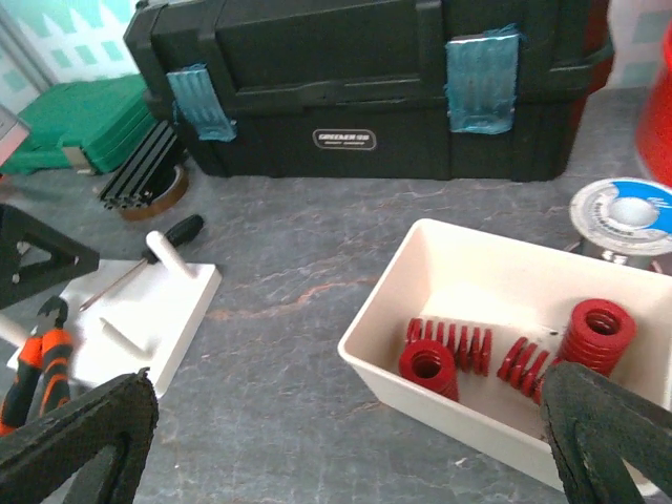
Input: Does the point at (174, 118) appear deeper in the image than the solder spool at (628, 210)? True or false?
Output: True.
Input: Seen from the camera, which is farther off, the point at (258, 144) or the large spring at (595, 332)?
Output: Probably the point at (258, 144).
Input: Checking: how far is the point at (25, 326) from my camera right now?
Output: Close to 39.4 centimeters.
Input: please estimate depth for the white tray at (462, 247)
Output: 26.2 centimeters or so.
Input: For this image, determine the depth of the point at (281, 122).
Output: 38.1 centimeters or so.
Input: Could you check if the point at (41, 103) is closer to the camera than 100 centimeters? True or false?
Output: True.
